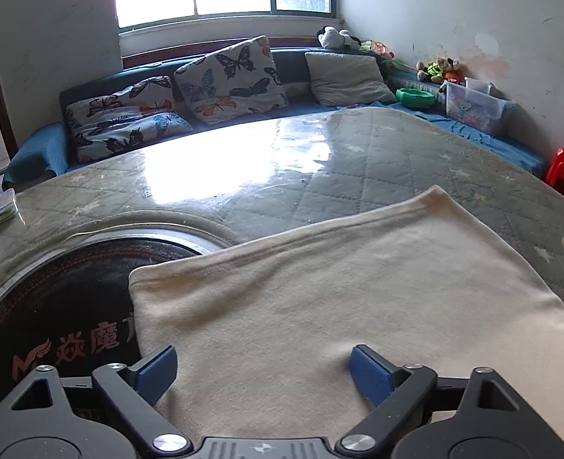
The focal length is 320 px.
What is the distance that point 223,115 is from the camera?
1.781m

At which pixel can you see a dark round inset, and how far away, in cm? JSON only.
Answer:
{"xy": [59, 309], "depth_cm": 20.8}

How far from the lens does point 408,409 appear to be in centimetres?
7.0

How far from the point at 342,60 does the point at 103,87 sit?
159.9cm

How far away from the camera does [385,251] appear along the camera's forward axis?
24.8 cm

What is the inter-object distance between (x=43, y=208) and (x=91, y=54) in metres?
1.826

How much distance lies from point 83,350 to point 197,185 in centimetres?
22.4

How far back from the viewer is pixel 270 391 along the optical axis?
147 mm

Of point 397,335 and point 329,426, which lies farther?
point 397,335

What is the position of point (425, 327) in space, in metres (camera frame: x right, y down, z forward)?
(0.090, 0.058, 0.180)

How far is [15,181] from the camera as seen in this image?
95.5cm

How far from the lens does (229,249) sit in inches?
9.61

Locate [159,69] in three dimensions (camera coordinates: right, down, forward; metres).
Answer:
(-0.721, -1.003, 1.704)

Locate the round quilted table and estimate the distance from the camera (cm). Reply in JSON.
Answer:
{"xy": [306, 170], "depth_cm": 37.8}

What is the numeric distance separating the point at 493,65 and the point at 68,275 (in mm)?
2467

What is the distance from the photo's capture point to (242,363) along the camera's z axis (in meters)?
0.162

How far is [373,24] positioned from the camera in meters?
2.488

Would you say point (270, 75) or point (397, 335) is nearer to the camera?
point (397, 335)

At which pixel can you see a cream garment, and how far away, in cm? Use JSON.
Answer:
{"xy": [341, 296], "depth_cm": 20.7}
